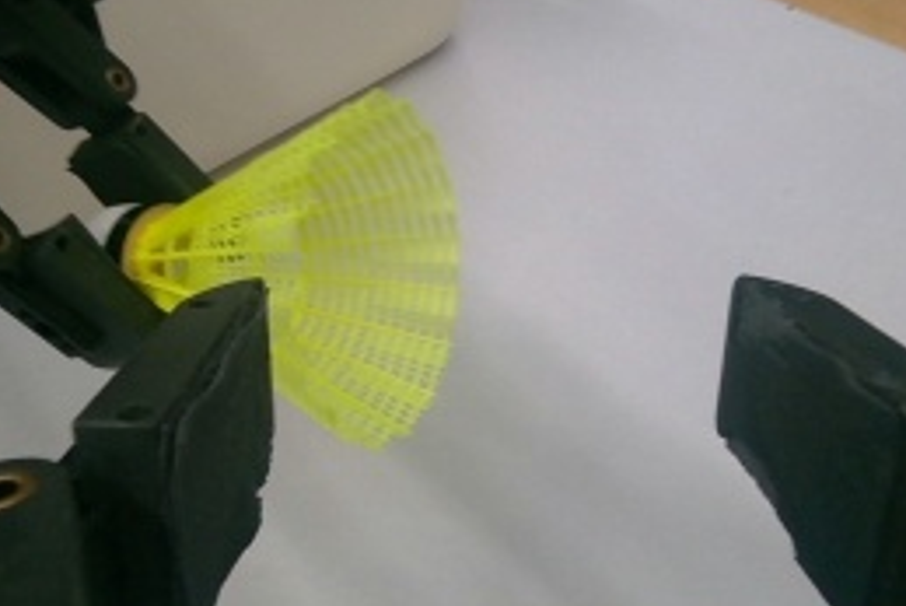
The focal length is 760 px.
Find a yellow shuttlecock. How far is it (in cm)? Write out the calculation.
Pixel: (327, 218)
Endpoints: (256, 162), (404, 433)
Size in the image = √((404 − 256)² + (433 − 162)²) = 309 px
Actual size ≈ 6.0 cm
Depth = focal length × actual size ÷ size in the image = 760 × 6.0 ÷ 309 = 14.8 cm
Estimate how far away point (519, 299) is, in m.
0.272
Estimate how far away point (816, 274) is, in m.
0.271
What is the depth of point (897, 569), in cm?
7.0
